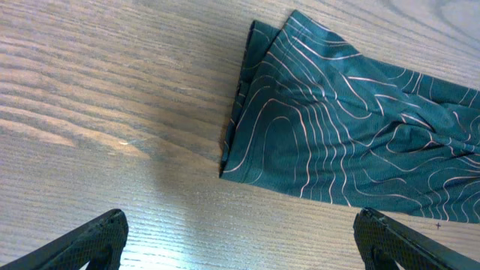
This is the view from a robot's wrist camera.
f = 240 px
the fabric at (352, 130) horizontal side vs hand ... right
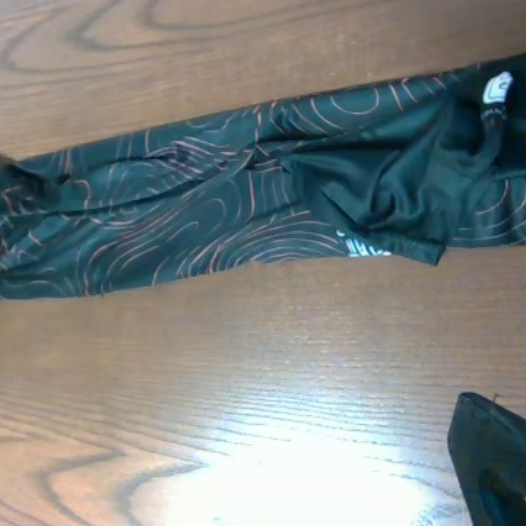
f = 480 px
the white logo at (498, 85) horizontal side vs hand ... right
